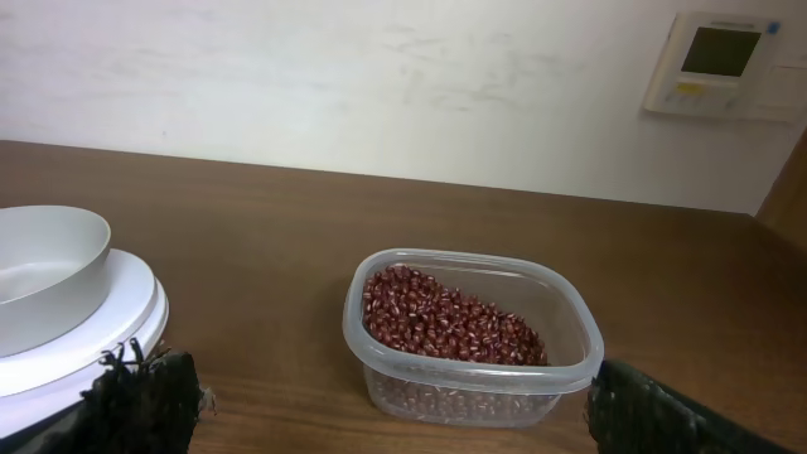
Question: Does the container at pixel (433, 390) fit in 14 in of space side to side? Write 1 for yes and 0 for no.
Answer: 1

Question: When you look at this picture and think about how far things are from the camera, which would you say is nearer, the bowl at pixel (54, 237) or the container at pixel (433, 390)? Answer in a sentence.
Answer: Of the bowl at pixel (54, 237) and the container at pixel (433, 390), the shallower in depth is the container.

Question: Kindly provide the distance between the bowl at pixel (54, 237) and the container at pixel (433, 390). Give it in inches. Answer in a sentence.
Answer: The direct distance between the bowl at pixel (54, 237) and the container at pixel (433, 390) works out to 11.7 in.

